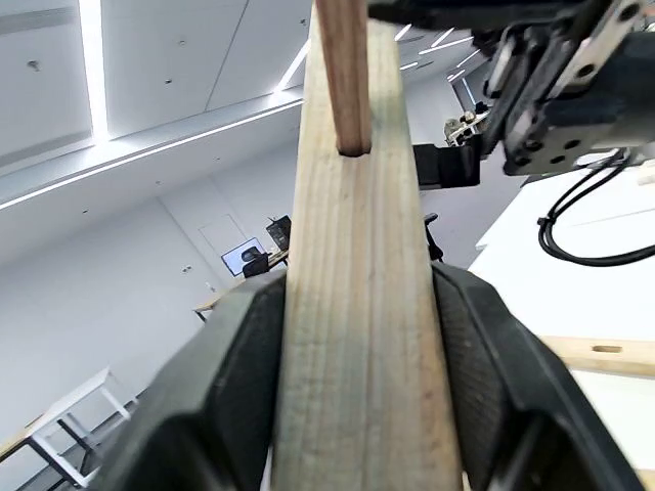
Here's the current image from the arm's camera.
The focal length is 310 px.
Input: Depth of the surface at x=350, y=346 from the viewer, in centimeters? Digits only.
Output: 7.6
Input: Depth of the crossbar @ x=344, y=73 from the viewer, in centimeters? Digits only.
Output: 8.7
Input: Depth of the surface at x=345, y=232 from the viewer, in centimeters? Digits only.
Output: 9.1
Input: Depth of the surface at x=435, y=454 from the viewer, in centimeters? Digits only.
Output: 6.8
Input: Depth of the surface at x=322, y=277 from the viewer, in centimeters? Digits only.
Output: 8.5
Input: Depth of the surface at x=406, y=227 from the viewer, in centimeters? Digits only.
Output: 9.1
